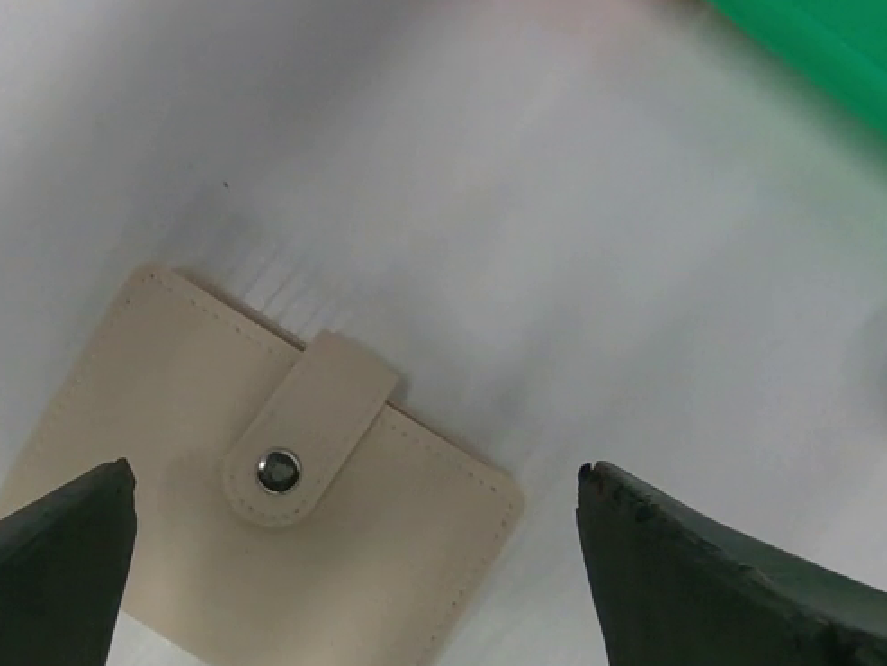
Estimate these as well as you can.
How deep is the tan card holder at (324,522) relative to the fingertips, in the gripper's pointing direction (mm)? Leave out the unit. Answer: 13
